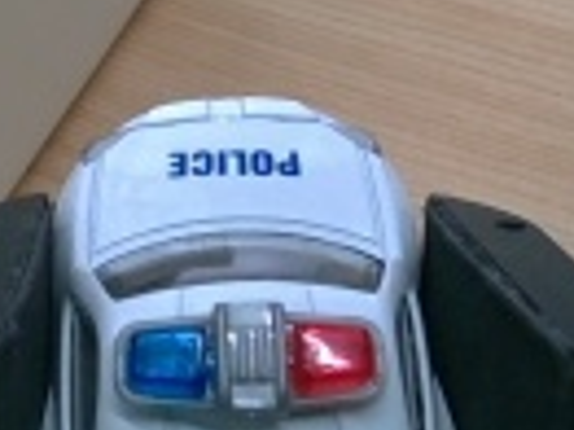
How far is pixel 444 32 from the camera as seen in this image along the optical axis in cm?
23.1

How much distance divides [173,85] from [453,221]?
14.4 cm

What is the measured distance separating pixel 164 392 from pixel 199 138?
30 mm

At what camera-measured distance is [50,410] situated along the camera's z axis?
8.9cm

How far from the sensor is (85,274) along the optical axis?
90 millimetres

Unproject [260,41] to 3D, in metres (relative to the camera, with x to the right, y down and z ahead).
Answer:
(-0.007, -0.042, 0.234)

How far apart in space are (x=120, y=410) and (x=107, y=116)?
0.151m

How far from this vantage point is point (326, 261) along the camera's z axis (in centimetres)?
9.3

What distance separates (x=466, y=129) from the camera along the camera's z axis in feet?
0.713

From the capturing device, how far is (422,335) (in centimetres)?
9.5

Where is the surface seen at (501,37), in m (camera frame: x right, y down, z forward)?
(0.049, -0.041, 0.230)

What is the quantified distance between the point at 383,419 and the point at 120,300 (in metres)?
0.026

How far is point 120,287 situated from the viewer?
0.089 meters

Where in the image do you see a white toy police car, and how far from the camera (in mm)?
(247, 419), 85 mm

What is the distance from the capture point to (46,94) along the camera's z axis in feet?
0.694

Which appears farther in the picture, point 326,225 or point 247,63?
point 247,63
